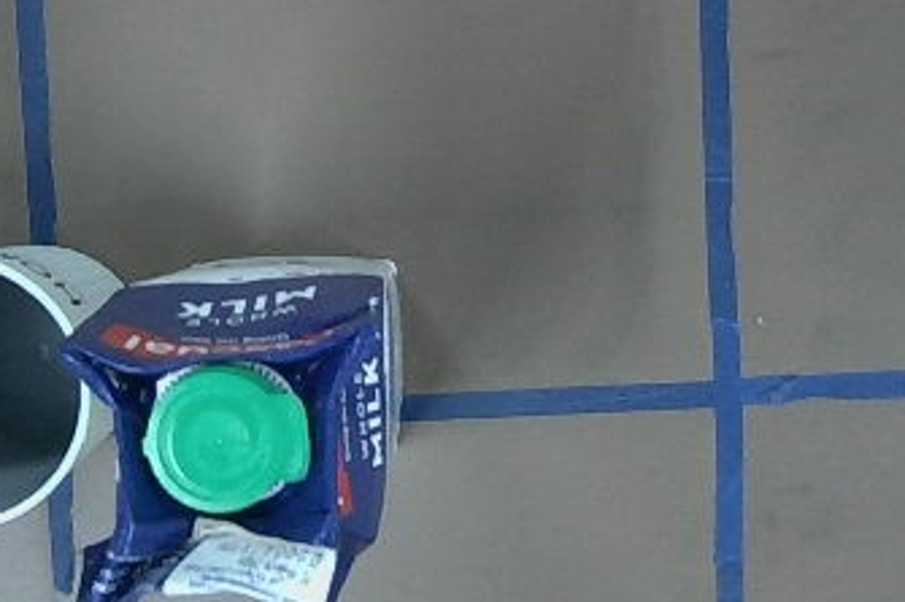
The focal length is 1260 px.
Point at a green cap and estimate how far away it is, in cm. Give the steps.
Location: (225, 438)
Edge pixels: (144, 440), (309, 440)
Size in the image = 309 - 144 = 165 px
Real size ≈ 3.4 cm
Distance from the camera = focal length · real size / size in the image = 1260 · 3.4 / 165 = 26.0 cm
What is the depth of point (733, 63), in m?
0.443
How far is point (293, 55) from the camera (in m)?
0.448
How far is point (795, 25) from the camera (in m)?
0.441
